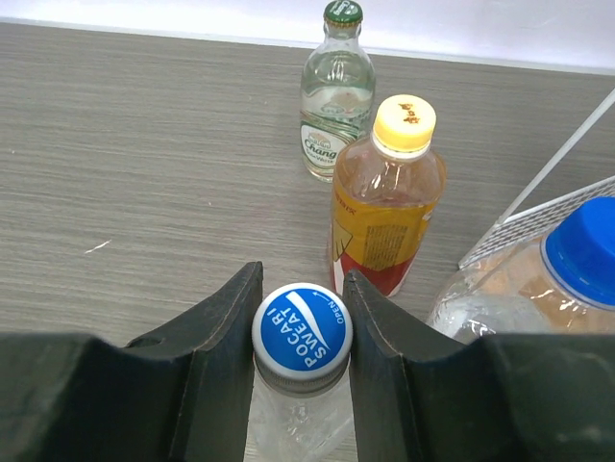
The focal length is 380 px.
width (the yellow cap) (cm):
3
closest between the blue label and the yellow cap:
blue label
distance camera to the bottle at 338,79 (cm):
29
